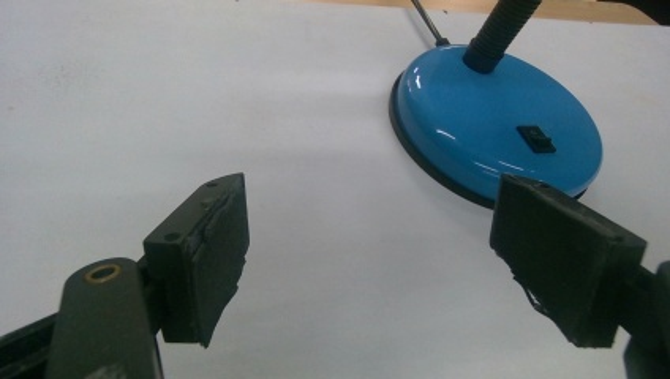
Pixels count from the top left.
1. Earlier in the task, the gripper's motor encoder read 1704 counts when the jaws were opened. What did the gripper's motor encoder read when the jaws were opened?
1704 counts
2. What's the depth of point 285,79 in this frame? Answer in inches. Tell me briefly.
Seen from the camera, point 285,79 lies at a depth of 9.1 inches.
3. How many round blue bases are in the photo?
One
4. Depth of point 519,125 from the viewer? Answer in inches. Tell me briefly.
Looking through the camera, point 519,125 is about 8.1 inches away.
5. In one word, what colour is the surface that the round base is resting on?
White
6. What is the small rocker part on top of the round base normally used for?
It is normally used to turn a device on and off.
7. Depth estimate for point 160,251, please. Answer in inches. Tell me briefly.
The depth of point 160,251 is 2.5 inches.
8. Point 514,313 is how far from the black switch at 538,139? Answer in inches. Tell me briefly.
Measured in 3D, the distance from the black switch at 538,139 to point 514,313 is 4.0 inches.
